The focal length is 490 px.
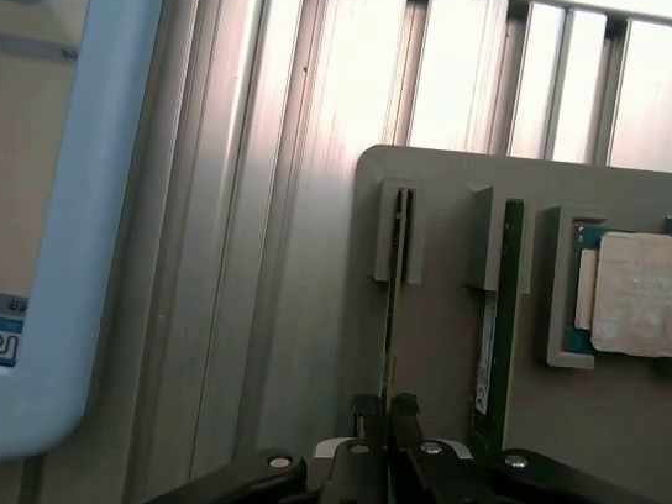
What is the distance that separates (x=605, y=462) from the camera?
0.181 metres

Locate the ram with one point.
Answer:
(390, 311)

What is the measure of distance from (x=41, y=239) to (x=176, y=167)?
0.055 metres

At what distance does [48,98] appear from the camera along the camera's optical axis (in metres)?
0.157

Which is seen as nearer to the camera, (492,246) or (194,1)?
(492,246)

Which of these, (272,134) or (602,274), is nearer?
(602,274)

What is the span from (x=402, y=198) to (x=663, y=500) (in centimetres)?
15.6

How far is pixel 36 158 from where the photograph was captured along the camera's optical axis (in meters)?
0.157

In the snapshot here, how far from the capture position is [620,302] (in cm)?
16.7

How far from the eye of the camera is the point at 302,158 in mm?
188

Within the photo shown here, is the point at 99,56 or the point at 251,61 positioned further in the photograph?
the point at 251,61

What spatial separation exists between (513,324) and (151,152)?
0.146 m

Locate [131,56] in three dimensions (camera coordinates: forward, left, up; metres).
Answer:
(0.155, 0.065, 0.062)

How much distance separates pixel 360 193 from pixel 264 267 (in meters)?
0.046

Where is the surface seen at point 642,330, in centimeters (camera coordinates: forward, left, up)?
(16.7, -10.9, -2.8)

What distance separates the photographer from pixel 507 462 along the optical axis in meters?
0.099

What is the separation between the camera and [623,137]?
18.5cm

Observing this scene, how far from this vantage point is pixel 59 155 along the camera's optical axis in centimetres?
15.4
